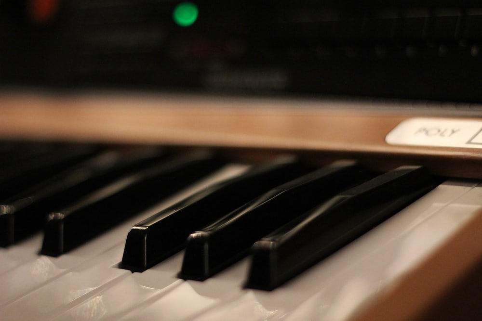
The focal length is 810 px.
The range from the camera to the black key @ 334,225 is twenty-five centimetres.
